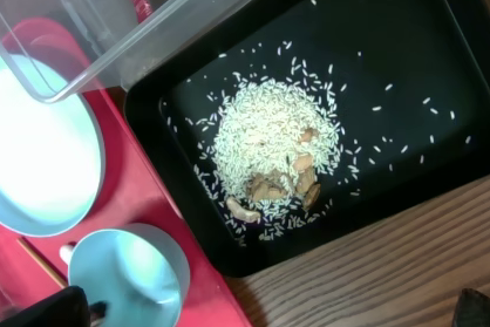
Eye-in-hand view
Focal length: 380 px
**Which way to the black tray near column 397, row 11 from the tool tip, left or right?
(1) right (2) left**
1

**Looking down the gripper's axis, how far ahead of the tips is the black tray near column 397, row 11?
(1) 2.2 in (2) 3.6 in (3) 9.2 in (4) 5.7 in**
3

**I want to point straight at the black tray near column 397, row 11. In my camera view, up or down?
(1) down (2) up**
2

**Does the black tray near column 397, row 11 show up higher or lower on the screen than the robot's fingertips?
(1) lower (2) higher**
2

